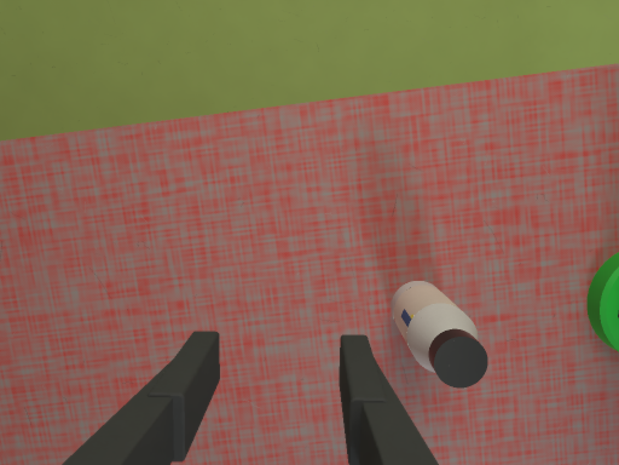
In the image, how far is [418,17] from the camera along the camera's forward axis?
0.92 meters

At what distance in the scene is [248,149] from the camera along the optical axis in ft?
1.17

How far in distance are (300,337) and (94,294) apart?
16.7 centimetres

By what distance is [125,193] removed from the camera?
1.191 ft

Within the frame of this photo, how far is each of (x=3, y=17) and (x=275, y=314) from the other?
938mm

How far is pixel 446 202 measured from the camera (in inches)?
14.21

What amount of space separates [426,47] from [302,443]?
796mm

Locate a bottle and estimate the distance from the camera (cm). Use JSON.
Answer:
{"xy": [439, 334], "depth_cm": 27.2}

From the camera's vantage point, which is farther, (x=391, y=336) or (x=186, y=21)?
(x=186, y=21)

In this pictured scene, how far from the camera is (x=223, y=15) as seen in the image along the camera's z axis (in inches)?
36.24

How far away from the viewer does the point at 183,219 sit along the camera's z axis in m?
0.36

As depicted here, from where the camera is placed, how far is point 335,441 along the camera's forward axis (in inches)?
15.19

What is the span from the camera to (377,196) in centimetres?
36.1

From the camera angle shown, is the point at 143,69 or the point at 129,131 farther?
the point at 143,69

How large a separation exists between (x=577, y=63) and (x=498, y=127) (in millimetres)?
733

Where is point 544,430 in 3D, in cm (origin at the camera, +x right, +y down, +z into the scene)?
(19.2, 16.2, 38.2)

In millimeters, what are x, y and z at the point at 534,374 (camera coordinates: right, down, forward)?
(182, 114, 377)

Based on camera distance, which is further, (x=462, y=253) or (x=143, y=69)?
(x=143, y=69)
